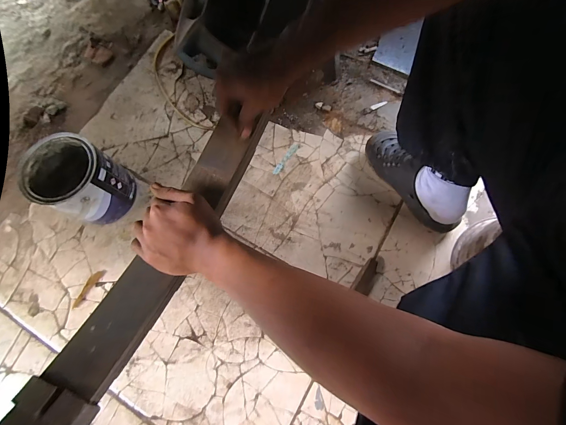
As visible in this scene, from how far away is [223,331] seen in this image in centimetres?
59.1

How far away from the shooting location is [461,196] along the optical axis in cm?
52.1

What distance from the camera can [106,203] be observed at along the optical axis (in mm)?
575

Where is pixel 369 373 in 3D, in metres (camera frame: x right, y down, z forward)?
(0.056, 0.103, 0.179)

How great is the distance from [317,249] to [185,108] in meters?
0.494

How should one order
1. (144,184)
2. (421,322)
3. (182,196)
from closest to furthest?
(421,322) → (182,196) → (144,184)

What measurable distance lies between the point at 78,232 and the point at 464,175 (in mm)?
810

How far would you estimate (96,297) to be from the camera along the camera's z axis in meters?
0.597

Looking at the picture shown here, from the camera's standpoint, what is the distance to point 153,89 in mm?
733

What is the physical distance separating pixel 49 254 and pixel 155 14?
26.96 inches

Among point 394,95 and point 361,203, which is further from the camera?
point 394,95

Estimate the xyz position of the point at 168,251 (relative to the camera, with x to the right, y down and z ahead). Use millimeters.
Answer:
(-141, 48, 343)

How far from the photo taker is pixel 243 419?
536 millimetres

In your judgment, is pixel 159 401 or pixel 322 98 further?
pixel 322 98

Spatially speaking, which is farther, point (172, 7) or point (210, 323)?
point (172, 7)

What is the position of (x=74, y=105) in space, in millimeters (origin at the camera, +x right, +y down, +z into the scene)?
(-532, -273, 712)

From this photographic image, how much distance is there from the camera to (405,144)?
52.6 centimetres

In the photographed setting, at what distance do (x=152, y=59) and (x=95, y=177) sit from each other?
41.7cm

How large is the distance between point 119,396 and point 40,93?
30.48 inches

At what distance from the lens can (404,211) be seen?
2.081 ft

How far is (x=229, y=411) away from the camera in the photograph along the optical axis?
0.543 m

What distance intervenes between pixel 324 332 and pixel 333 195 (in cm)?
47.7

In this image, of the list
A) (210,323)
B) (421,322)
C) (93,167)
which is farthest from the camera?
(210,323)
